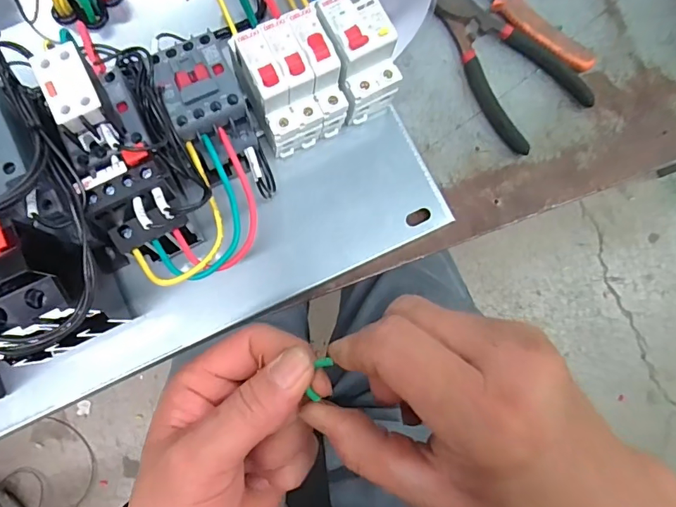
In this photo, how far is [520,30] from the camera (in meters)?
0.391

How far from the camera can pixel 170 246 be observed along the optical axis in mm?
280

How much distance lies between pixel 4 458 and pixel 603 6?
1.147 m

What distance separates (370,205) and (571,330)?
0.813 meters

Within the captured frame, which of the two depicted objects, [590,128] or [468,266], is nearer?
[590,128]

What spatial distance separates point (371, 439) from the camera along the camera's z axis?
195 millimetres

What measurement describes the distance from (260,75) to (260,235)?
112 mm

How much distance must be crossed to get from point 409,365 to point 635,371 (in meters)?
1.036

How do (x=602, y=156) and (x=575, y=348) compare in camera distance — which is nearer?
(x=602, y=156)

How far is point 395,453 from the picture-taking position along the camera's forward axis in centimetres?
19.0

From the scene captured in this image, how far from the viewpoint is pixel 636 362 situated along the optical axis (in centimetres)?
100.2

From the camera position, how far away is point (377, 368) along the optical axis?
178mm

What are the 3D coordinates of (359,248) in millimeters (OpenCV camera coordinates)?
(14, -3, 348)

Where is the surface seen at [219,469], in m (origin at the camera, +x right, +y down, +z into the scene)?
(-0.049, 0.089, 0.183)

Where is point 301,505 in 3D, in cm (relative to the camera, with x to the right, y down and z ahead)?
(-3.0, 19.9, 35.6)

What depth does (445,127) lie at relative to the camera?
1.260 ft

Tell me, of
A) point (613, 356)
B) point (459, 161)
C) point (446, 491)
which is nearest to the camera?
point (446, 491)

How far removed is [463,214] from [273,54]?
0.185m

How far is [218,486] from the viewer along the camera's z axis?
0.598 feet

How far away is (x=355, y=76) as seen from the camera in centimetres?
31.9

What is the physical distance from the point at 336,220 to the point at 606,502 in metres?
0.233

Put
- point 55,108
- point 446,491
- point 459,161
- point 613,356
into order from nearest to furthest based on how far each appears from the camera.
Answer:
point 446,491 → point 55,108 → point 459,161 → point 613,356

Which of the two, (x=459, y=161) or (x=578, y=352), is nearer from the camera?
(x=459, y=161)
